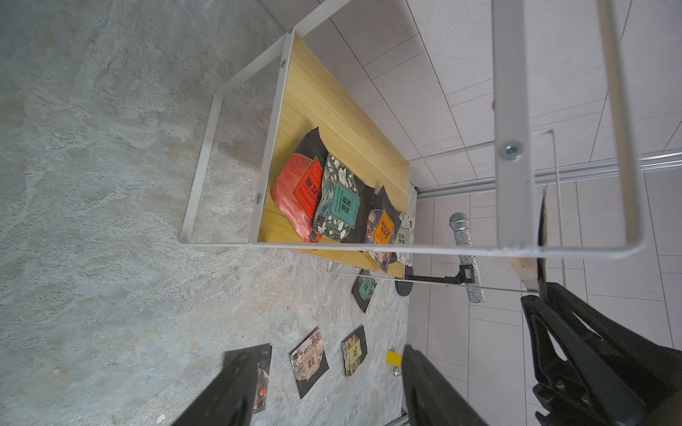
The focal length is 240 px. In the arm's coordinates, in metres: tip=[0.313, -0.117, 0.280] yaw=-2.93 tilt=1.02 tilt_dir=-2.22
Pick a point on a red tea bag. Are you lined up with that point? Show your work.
Red tea bag: pixel (299, 196)
Going straight down, the gripper lands at: (143, 292)
Offset right in the image ≈ 0.070 m
Offset up in the image ≈ 0.088 m
Image right, in the arm's axes = (cos(yaw), sin(yaw)) = (cos(-2.93), sin(-2.93)) = (-0.978, -0.210)
Image up, in the arm's axes = (-sin(yaw), cos(yaw)) = (0.210, -0.978)
Move = offset right × image right + offset up × image up = 0.070 × (-0.978, -0.210) + 0.088 × (0.210, -0.978) = (-0.050, -0.101) m
Target = tip + move = (0.313, -0.117) + (-0.050, -0.101) = (0.263, -0.218) m
Length of the move = √((-0.050)² + (-0.101)²) = 0.113 m
Lined up (within 0.02 m)? 0.113 ≥ 0.02, so no
